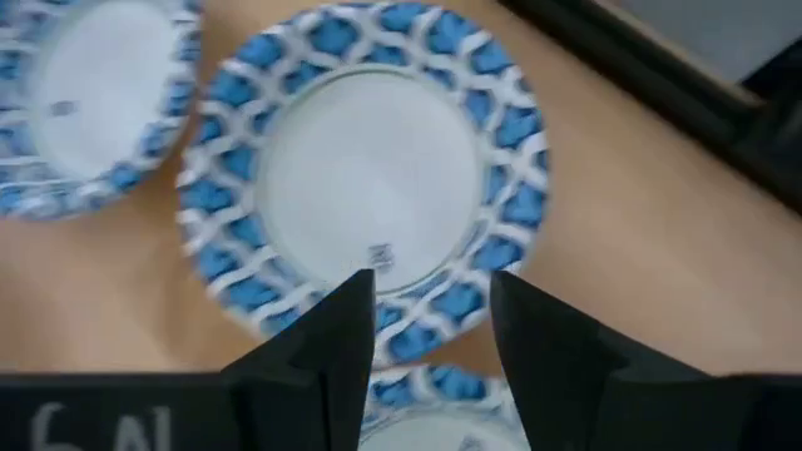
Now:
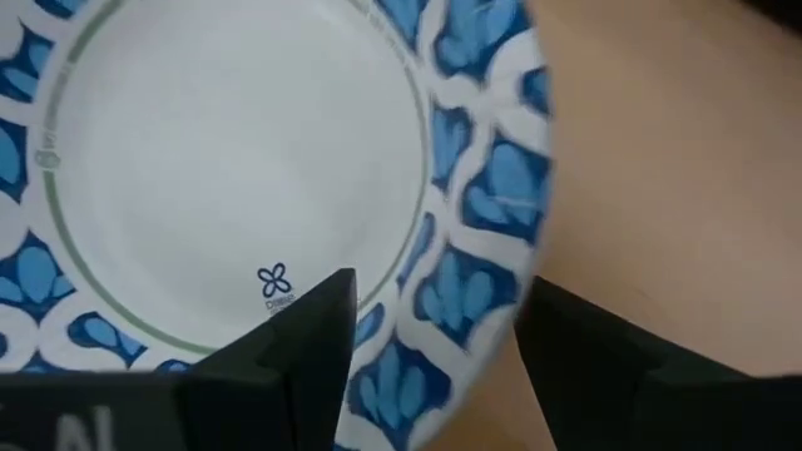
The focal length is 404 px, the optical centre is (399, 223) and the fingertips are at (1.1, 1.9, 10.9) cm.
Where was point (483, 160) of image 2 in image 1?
[512, 192]
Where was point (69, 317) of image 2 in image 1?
[266, 257]
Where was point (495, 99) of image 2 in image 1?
[521, 162]
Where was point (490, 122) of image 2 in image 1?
[518, 173]
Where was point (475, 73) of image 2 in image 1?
[512, 148]
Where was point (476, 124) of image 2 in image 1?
[511, 173]
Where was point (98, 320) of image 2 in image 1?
[281, 260]
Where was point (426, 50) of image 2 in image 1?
[486, 134]
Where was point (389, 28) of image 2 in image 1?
[467, 119]
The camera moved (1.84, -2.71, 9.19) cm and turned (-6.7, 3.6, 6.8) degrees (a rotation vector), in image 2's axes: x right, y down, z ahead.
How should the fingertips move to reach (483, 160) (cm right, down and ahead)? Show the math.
Same point in image 1: (512, 192)
Lens distortion: small
Without the rotation = (512, 192) rotated by (6.7, -3.6, -6.8) degrees = (480, 133)
Disparity in y = 133 − 160 = -27 px
Pixels from centre = 133 − 223 = -90 px
Depth = (focal length × move down − pixels from centre × move ahead) ÷ disparity = (404 × (-2.71) − (-90) × 9.19) ÷ (-27) = (-1094.84 − (-827.1)) ÷ (-27) = -267.74 ÷ (-27) = 9.9 cm
Right of the camera = (x − centre x) × depth ÷ focal length = (483 − 399) × 9.9 ÷ 404 = 2.1 cm
Down from the camera = (y − centre y) × depth ÷ focal length = (160 − 223) × 9.9 ÷ 404 = -1.5 cm
From the fingertips = (right, down, depth) − fingertips = (2.1, -1.5, 9.9) − (1.1, 1.9, 10.9) = (1.0, -3.4, -1.0) cm
Between the fingers? no
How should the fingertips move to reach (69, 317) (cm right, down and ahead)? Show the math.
Same point in image 1: (266, 257)
Lens distortion: small
Without the rotation = (266, 257) rotated by (6.7, -3.6, -6.8) degrees = (240, 227)
Disparity in x = 240 − 69 = 171 px
Pixels from centre = 240 − 399 = -159 px
Depth = (focal length × move right − pixels from centre × move ahead) ÷ disparity = (404 × 1.84 − (-159) × 9.19) ÷ 171 = (743.36 − (-1461.21)) ÷ 171 = 2204.57 ÷ 171 = 12.9 cm
Right of the camera ≈ -10.7 cm
Down from the camera ≈ 3.1 cm
From the fingertips = (right, down, depth) − fingertips = (-10.7, 3.1, 12.9) − (1.1, 1.9, 10.9) = (-11.8, 1.2, 2.0) cm
Between the fingers? no
